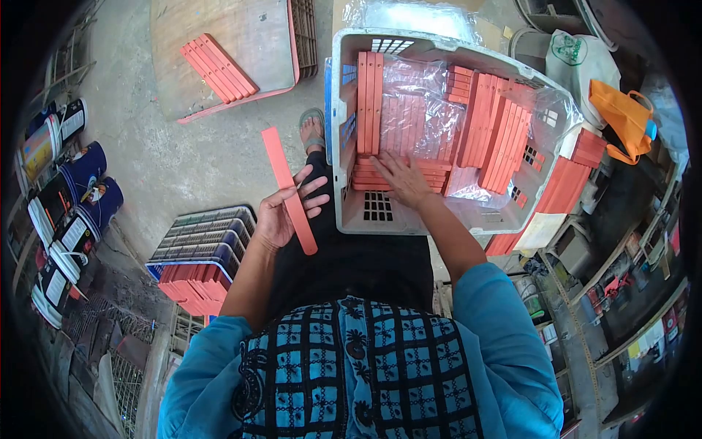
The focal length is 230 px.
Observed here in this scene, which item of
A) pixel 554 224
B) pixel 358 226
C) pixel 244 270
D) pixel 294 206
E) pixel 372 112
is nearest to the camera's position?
pixel 244 270

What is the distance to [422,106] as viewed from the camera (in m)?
0.420

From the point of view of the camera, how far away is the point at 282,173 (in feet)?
1.113

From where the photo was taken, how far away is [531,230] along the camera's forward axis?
0.677 m

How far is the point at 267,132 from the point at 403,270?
371 mm

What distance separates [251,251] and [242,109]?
2.320ft

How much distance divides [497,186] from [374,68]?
39.1cm

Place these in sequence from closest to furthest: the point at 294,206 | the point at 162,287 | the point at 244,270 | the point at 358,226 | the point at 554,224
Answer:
the point at 244,270 < the point at 294,206 < the point at 358,226 < the point at 554,224 < the point at 162,287

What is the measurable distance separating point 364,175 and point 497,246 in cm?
57.5

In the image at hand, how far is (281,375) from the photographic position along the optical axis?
14.2cm

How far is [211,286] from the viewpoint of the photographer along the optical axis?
73.0 cm

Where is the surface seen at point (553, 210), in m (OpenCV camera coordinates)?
(0.747, -0.054, 0.590)

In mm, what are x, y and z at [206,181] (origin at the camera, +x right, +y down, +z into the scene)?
(-725, -214, 919)

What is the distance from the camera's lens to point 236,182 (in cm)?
95.2

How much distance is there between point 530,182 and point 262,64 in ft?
2.326

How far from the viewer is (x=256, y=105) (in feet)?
2.401

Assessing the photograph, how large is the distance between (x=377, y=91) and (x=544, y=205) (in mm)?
668

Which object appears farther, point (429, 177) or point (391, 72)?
point (429, 177)

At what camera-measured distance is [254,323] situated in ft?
0.997

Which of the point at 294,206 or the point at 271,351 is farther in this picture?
the point at 294,206

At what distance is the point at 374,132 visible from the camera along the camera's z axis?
0.445m

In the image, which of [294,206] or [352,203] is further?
[352,203]

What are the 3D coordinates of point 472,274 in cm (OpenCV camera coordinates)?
(15.9, 6.7, 26.6)
